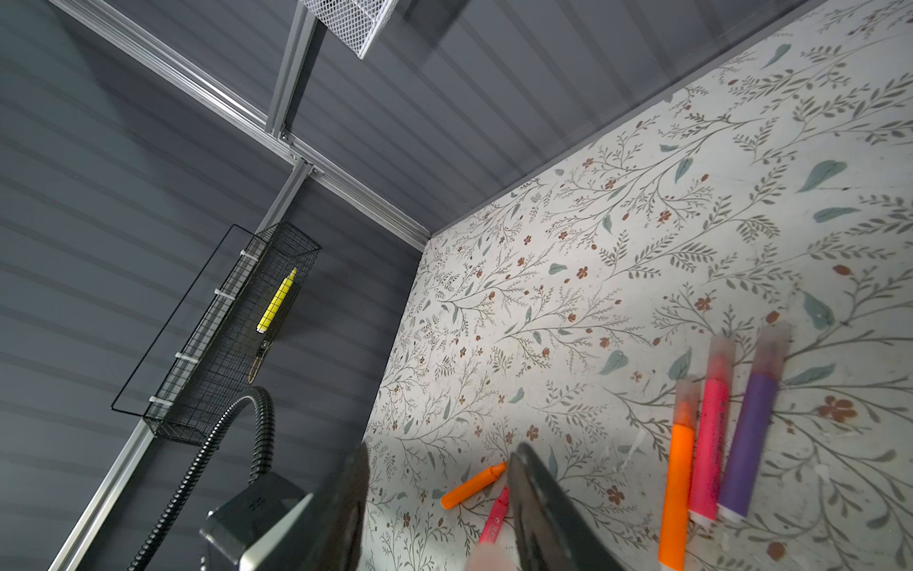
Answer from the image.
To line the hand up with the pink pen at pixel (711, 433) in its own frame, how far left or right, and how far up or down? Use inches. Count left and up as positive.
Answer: (-8.2, -4.6)
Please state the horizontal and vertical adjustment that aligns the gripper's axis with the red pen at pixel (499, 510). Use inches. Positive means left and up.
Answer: (-2.7, -11.3)
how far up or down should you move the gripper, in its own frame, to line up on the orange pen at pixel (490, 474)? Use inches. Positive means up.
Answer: -11.1
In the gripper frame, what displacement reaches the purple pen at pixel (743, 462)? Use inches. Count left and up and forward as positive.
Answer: (-8.4, -4.7, 3.2)
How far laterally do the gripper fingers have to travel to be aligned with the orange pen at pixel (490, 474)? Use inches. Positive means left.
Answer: -2.5
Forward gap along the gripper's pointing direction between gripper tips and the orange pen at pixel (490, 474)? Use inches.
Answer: 7.2
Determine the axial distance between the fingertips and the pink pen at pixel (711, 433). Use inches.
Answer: 4.0
